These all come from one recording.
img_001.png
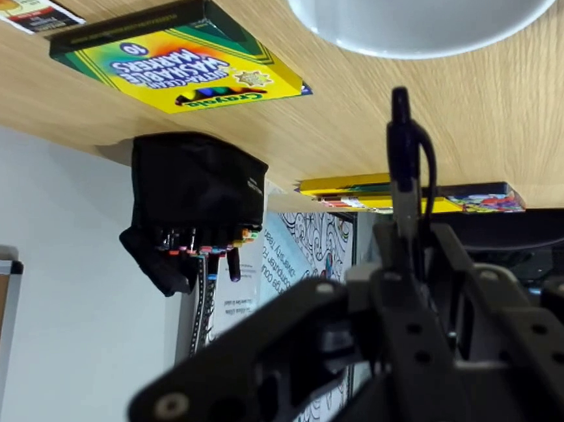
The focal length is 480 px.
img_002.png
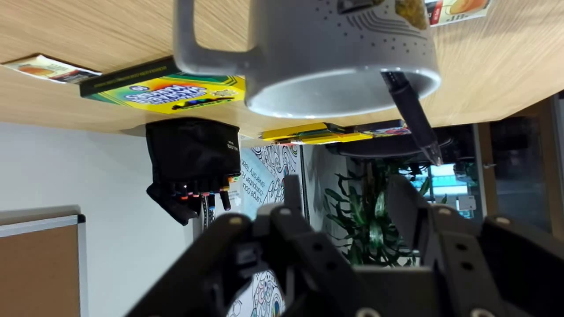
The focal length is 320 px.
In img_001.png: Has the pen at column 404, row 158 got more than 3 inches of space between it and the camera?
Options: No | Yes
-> Yes
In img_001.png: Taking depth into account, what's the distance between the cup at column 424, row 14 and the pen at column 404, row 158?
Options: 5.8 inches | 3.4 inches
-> 3.4 inches
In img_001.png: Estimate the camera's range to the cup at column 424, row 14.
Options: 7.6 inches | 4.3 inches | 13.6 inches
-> 7.6 inches
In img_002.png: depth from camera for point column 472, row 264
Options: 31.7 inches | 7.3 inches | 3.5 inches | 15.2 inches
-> 3.5 inches
